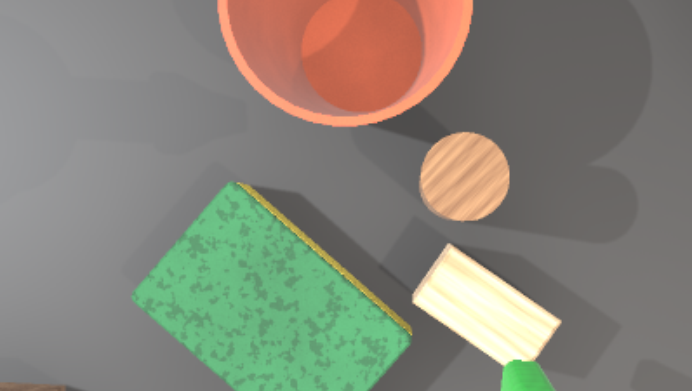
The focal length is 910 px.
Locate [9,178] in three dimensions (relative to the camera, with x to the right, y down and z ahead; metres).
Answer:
(-0.147, -0.007, 0.405)

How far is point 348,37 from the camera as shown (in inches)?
15.42

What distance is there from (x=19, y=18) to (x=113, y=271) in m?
0.12

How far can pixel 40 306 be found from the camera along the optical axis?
403mm

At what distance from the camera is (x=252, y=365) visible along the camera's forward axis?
1.191ft

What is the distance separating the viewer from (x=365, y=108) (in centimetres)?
39.1

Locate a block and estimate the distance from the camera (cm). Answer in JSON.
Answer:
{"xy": [484, 308], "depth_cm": 34.8}

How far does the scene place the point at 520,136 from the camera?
38.9cm

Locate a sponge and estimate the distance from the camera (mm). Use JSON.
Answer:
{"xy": [273, 315], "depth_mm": 363}

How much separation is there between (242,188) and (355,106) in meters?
0.06

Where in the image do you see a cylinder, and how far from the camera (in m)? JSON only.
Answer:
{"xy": [463, 178], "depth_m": 0.315}

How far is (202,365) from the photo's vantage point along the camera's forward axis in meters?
0.40

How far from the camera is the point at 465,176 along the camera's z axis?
1.034ft

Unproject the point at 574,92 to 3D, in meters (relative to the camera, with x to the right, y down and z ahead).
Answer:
(0.098, -0.044, 0.388)

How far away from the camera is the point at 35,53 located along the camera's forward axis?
1.331 feet
